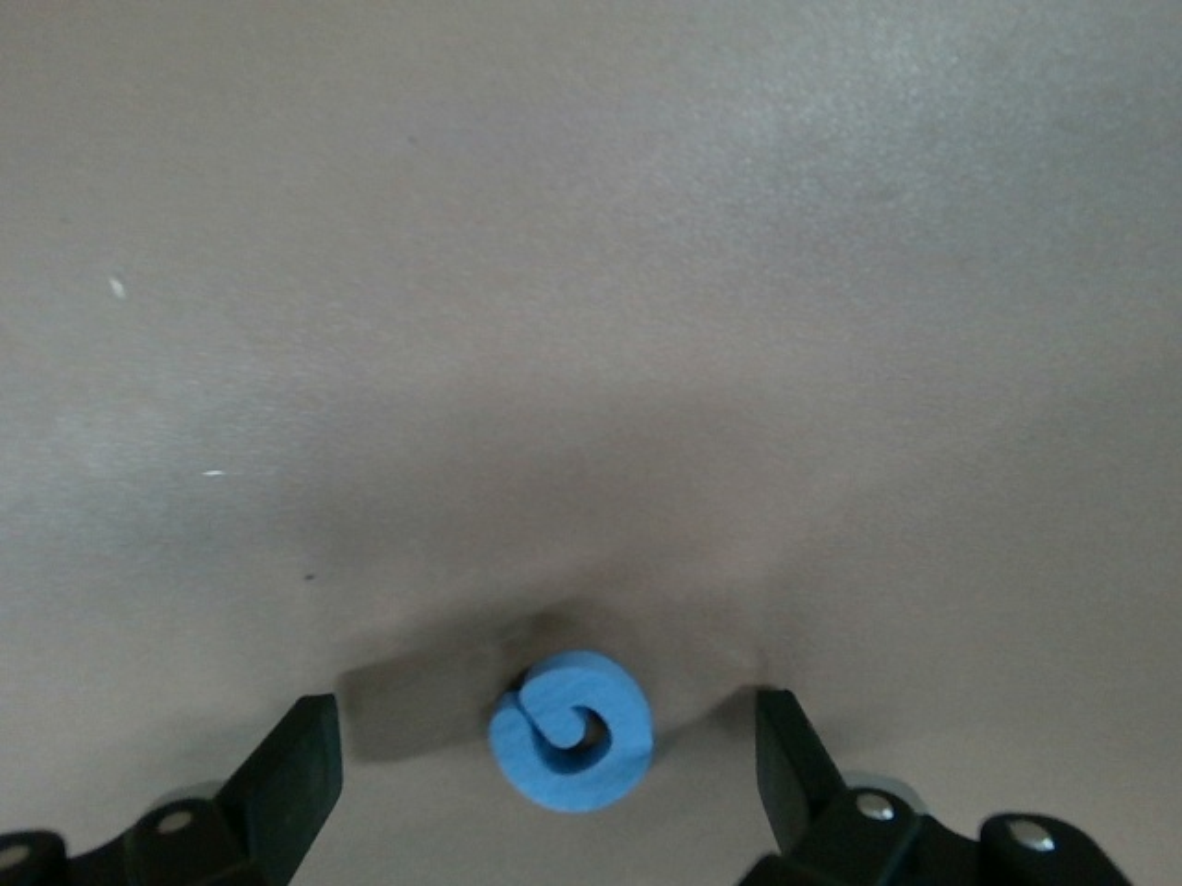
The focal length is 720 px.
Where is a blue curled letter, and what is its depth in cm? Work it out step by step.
Location: (571, 730)
Endpoints: (520, 790), (632, 678)
Size in the image = sqrt((632 - 520)**2 + (790 - 678)**2) = 158 px
True size ~ 3.3 cm
Depth = focal length * true size / size in the image = 720 * 3.3 / 158 = 15.0 cm
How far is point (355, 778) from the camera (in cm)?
15.4
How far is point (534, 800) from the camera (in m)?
0.150
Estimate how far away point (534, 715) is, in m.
0.143
